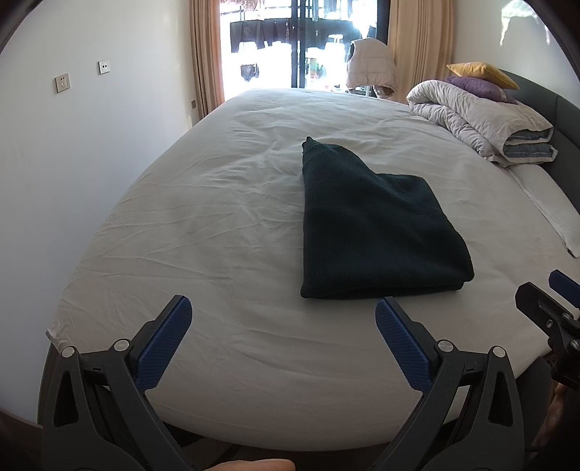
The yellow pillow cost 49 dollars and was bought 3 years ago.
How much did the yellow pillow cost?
The yellow pillow cost 49 dollars.
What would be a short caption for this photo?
Dark folded cloth on a bed
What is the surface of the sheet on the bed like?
It is plain and pale, with light creases and wrinkles.
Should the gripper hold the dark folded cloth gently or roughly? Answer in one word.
Gently
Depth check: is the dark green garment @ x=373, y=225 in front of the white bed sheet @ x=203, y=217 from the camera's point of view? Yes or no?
yes
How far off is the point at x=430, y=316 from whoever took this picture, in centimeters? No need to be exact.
I'd say 21 centimetres.
